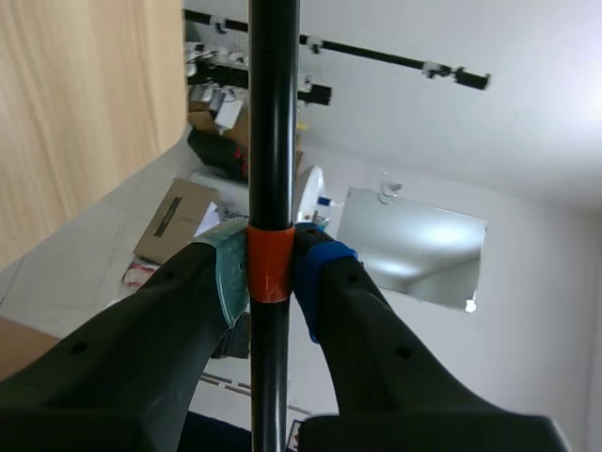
Prompt: How much distance separates the camera from the black rod near (272, 140), in feet?
Response: 0.3 ft

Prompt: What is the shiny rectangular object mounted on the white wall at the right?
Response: a mirror

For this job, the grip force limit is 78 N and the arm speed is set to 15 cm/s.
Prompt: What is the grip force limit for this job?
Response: The grip force limit is 78 N.

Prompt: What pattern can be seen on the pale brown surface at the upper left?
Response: It has a streaky wood grain pattern.

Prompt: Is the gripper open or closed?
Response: closed on an object

Prompt: Is it the point at (565, 84) or the point at (377, 167) that's farther from the camera?
Response: the point at (377, 167)

Prompt: Depth to the point at (394, 296), please. I need it in feet.
Response: 7.6 ft

